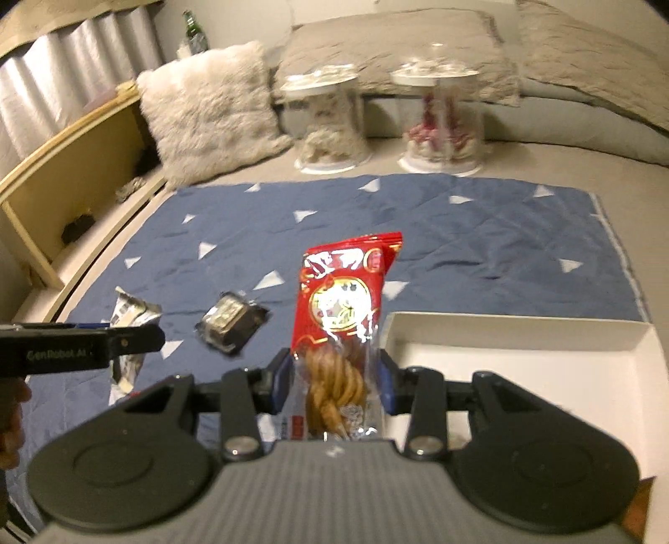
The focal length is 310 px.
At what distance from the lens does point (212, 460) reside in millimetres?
52

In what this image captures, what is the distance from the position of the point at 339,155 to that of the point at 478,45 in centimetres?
53.8

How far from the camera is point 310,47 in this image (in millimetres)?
718

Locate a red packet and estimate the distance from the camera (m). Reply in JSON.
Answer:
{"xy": [343, 301], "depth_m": 0.138}

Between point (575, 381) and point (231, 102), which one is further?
point (231, 102)

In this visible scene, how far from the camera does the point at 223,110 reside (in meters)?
0.660

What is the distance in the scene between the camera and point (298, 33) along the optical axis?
807 millimetres

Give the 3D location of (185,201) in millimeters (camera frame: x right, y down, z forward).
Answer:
(-355, -198, 656)

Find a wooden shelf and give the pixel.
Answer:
(71, 176)

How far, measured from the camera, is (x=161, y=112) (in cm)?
61.8

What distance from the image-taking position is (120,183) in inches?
32.53

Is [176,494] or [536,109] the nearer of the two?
[176,494]

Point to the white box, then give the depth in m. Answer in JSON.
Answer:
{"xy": [519, 364], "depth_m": 0.280}

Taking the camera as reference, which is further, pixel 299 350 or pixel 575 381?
pixel 575 381

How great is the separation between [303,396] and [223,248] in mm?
455

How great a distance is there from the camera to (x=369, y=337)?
128 mm

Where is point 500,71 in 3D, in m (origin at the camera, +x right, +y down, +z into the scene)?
(0.433, -0.561, 0.585)

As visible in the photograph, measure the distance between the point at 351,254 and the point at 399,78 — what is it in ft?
1.793

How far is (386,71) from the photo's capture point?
26.15 inches

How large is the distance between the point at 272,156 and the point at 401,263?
1.862 feet
